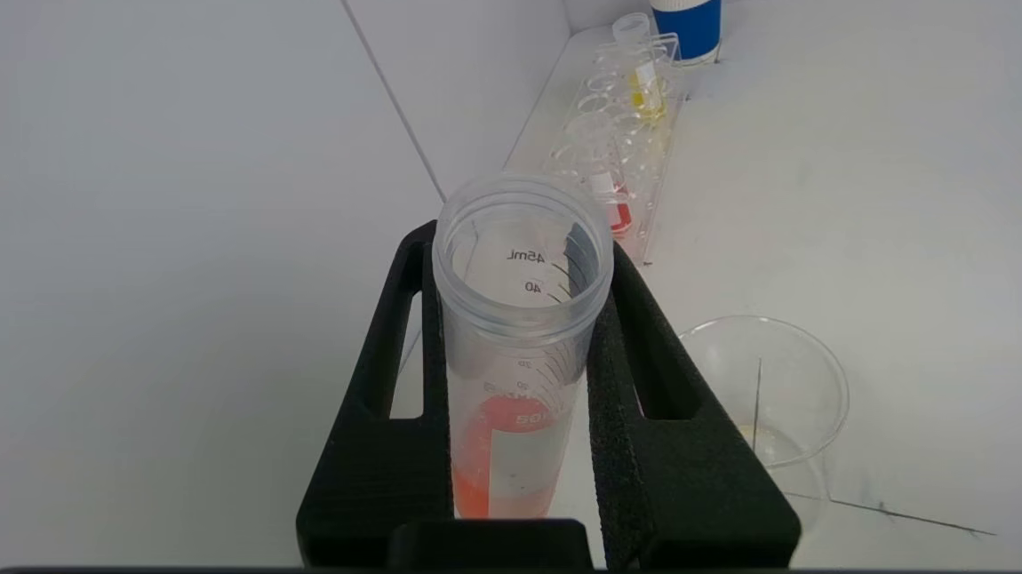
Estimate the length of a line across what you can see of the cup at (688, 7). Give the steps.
True span ≈ 6.8 cm
Opposite edges: (652, 5), (720, 9)
Apparent span = √((720 − 652)² + (9 − 5)²) = 68 px
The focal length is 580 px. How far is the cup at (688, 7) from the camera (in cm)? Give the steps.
Depth = focal length × true span / apparent span = 580 × 6.8 / 68 = 58.0 cm
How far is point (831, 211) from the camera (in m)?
0.435
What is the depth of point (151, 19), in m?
0.292
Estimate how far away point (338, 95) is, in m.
0.409
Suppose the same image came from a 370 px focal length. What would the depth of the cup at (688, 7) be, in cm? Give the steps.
Depth = focal length × true span / apparent span = 370 × 6.8 / 68 = 37.0 cm
